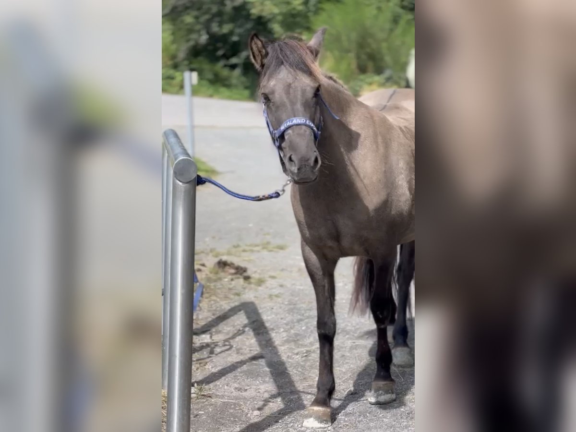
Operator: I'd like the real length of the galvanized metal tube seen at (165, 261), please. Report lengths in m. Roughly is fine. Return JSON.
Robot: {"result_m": 1.0}
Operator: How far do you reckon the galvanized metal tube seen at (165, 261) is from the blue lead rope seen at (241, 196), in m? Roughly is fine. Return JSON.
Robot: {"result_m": 0.4}
